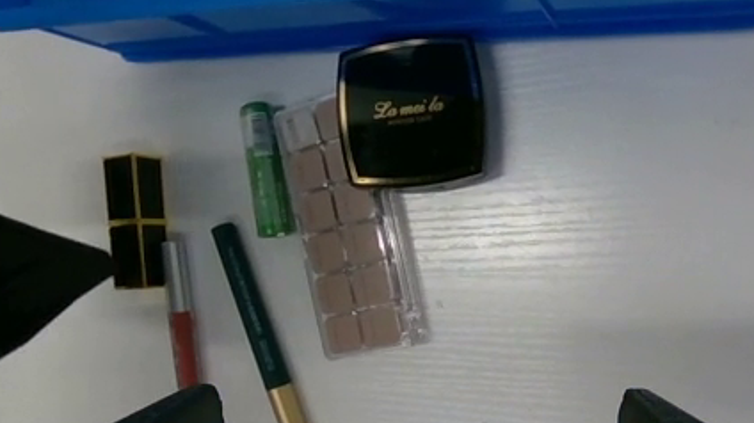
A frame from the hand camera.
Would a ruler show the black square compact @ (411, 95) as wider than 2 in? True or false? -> True.
